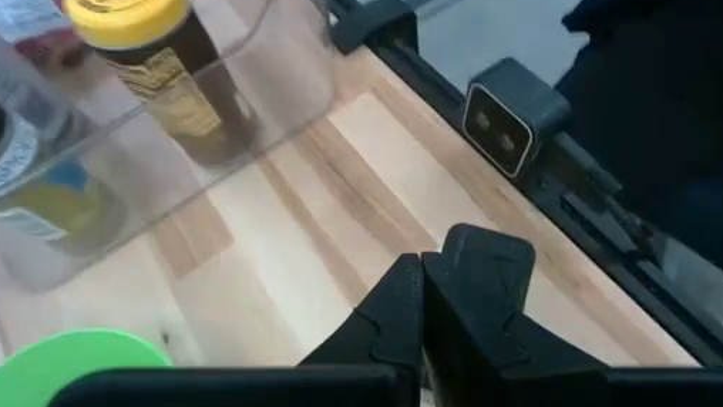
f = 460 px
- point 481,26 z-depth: 52 inches
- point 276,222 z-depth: 10 inches
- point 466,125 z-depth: 10 inches
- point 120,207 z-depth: 10 inches
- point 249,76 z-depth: 9 inches
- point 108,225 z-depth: 10 inches
